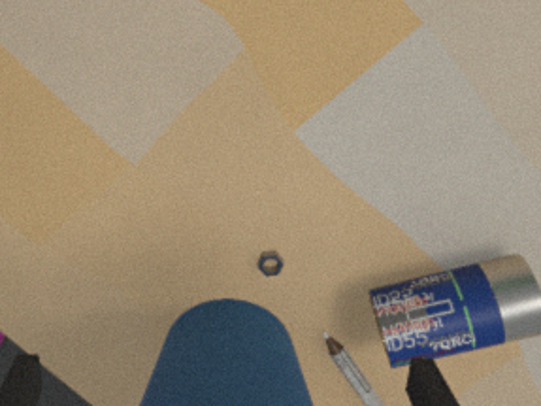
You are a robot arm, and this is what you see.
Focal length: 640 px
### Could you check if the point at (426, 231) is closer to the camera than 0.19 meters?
nope

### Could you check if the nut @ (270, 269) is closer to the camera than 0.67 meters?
yep

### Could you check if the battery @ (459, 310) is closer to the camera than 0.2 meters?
nope

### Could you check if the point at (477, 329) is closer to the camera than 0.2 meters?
nope

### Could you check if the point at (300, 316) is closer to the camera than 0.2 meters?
nope

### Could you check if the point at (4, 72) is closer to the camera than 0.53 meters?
yep

